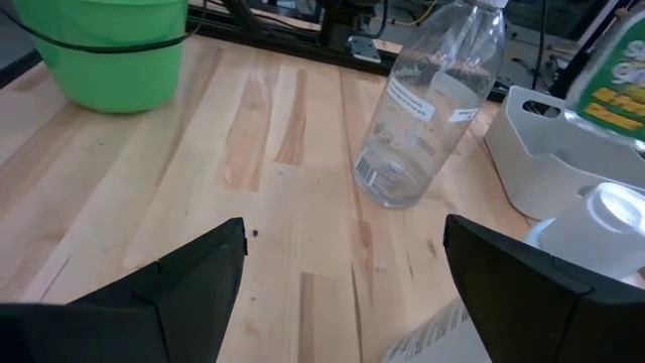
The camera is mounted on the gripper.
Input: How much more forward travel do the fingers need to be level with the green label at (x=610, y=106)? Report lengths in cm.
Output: 25.3 cm
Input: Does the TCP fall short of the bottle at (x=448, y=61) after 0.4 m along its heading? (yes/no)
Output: No
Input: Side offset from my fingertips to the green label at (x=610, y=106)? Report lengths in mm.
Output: 293 mm right
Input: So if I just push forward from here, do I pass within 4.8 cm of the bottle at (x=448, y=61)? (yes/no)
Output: No
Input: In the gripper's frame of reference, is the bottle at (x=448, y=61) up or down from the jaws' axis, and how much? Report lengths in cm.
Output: 5.3 cm up
